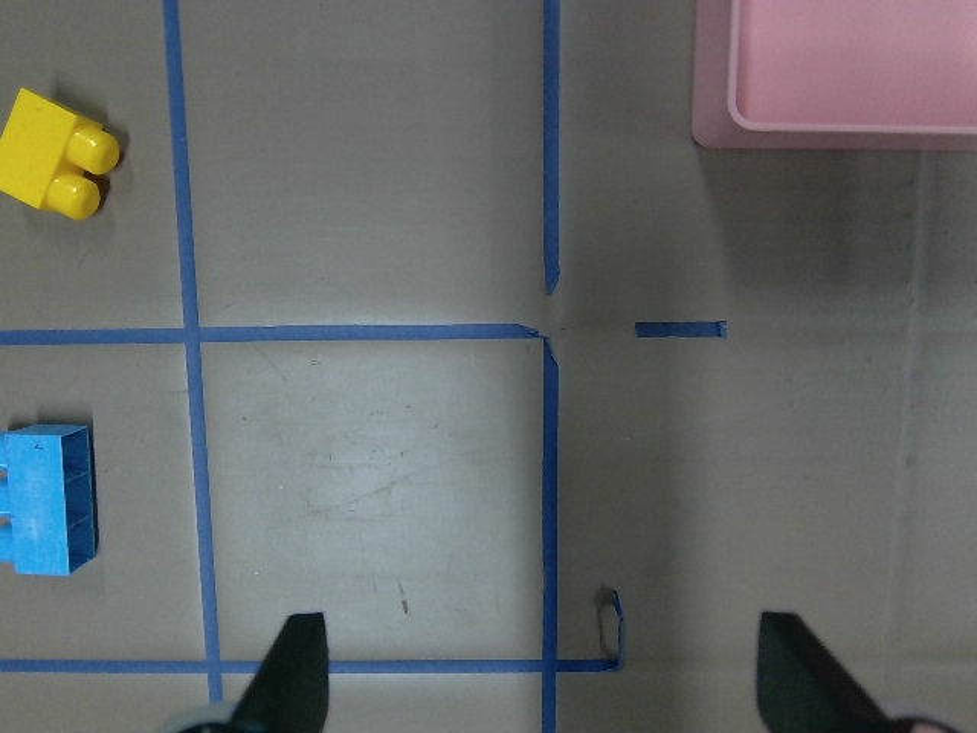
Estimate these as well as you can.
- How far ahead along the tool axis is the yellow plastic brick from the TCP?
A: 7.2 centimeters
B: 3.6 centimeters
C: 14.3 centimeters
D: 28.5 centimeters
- D
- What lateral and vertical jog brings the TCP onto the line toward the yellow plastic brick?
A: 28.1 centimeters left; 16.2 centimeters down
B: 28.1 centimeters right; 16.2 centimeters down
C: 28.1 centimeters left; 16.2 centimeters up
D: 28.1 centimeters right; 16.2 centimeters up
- C
